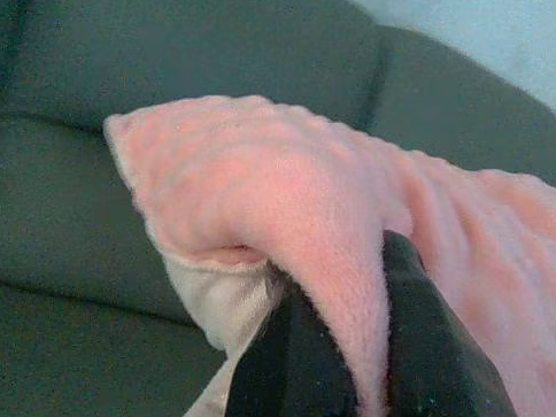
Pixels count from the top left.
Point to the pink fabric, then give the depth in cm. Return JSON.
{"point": [290, 202], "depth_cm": 7.2}
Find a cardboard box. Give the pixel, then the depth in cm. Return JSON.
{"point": null, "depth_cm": null}
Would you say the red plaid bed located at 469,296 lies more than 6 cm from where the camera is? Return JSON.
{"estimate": null}
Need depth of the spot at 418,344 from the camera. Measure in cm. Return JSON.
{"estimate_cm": 5.9}
